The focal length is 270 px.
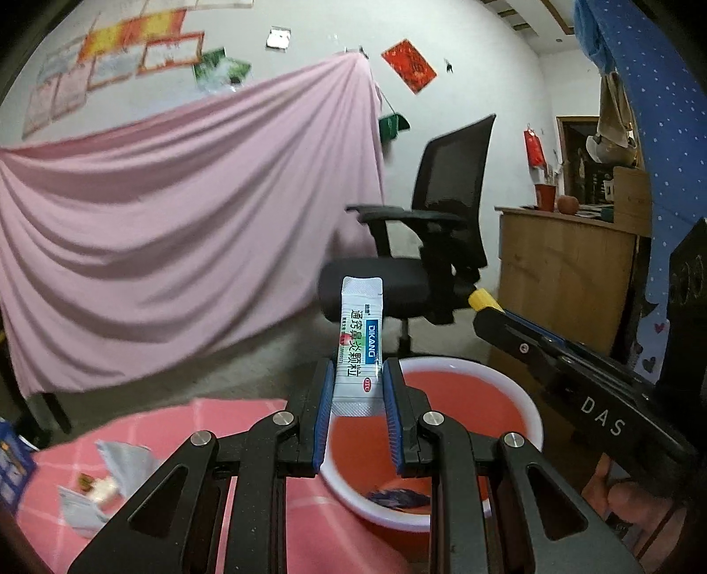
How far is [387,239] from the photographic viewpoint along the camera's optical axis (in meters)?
1.04

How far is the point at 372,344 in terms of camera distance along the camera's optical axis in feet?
0.41

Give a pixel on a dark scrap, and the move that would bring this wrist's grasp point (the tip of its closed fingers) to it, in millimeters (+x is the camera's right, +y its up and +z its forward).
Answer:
[397, 498], offset (80, -342, 273)

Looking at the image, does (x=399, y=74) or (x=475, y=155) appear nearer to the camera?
(x=475, y=155)

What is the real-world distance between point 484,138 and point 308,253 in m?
0.77

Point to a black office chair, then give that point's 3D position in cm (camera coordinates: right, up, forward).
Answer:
(441, 229), at (18.0, 14.2, 53.2)

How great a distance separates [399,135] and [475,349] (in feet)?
3.80

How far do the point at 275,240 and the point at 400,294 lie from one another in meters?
0.56

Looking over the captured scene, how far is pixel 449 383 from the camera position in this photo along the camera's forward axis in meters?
0.39

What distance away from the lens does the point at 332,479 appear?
0.721 ft

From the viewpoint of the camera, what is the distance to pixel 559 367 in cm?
7.5

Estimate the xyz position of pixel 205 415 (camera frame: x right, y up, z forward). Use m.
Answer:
(-0.191, -0.151, 0.285)

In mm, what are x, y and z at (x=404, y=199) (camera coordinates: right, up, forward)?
(253, 499, 1300)

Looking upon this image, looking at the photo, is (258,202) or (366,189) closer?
(258,202)

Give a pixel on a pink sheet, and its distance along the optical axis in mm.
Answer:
[177,212], 760 mm

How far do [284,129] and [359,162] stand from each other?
34.9 cm

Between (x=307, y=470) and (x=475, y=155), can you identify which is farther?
(x=475, y=155)

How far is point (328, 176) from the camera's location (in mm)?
1022

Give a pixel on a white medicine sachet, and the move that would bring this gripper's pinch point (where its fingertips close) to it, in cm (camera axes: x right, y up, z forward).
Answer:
(359, 339), offset (0.3, 1.5, -0.3)

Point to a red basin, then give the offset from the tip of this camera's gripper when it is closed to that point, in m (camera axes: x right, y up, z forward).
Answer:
(520, 405), offset (0.212, -0.104, 0.149)

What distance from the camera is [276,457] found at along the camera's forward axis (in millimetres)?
62

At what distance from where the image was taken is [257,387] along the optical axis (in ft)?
3.61

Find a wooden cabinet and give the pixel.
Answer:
(564, 273)
